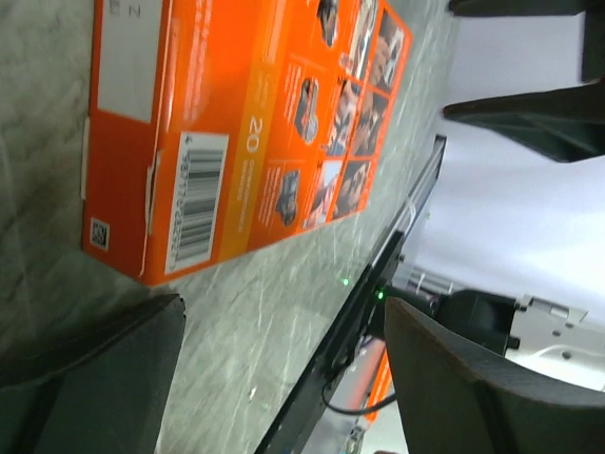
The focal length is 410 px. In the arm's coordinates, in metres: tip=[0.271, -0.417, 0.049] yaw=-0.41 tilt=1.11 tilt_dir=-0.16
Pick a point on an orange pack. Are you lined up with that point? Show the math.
Orange pack: at (240, 115)
Where the gripper would land if lowered straight down: (202, 273)
Offset right in the image: about -0.004 m
Offset up in the image: about 0.068 m
Image right, in the arm's axes = (cos(yaw), sin(yaw)) = (cos(-0.41), sin(-0.41)) = (0.917, -0.399)
Image up, in the arm's axes = (-sin(yaw), cos(yaw)) = (0.399, 0.917)
Move = offset right * image right + offset up * image up = -0.004 * (0.917, -0.399) + 0.068 * (0.399, 0.917) = (0.023, 0.064) m
Target = tip + move = (0.271, -0.417) + (0.023, 0.064) = (0.294, -0.353) m
Distance to move = sqrt(0.023^2 + 0.064^2) = 0.068 m
Lined up (within 0.02 m)? 0.068 >= 0.02, so no
